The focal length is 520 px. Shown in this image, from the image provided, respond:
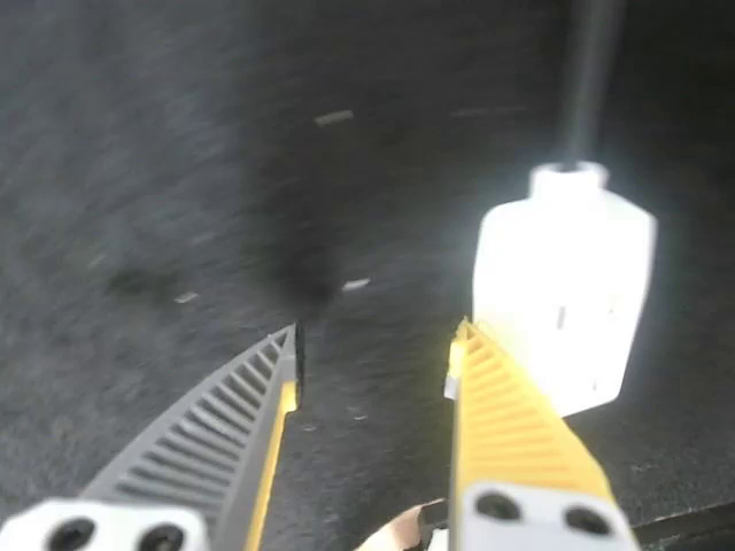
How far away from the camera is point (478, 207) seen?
0.115 metres

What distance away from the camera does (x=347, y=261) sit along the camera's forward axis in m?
0.121

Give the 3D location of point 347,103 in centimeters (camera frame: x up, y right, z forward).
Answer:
(3.2, -0.1, 10.1)

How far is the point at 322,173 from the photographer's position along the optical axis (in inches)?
4.28

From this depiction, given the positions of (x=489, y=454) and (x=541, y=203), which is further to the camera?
(x=541, y=203)

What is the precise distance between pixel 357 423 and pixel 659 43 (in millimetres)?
116

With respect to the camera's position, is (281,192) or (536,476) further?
(281,192)

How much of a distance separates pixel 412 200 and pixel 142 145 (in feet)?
0.184

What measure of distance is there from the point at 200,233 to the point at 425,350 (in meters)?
0.064

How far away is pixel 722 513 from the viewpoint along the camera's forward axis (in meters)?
0.182

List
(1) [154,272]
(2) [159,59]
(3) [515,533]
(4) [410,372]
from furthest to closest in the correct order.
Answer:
(4) [410,372]
(1) [154,272]
(2) [159,59]
(3) [515,533]

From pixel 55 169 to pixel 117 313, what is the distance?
3.7 centimetres

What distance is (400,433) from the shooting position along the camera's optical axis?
0.154 meters

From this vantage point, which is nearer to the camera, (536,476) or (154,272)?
(536,476)

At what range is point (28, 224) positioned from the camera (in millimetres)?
110

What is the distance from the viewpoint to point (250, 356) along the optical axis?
0.113 meters

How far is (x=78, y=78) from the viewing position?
9.5 cm

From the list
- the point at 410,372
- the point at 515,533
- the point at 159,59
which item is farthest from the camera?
the point at 410,372

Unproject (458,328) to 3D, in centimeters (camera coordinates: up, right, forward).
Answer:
(-1.6, 2.6, 13.3)

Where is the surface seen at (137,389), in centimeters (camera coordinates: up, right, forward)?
(-3.2, -5.7, 13.8)

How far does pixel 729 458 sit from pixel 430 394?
10.5 cm

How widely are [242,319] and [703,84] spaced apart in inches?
4.36

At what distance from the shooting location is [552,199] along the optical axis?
110mm
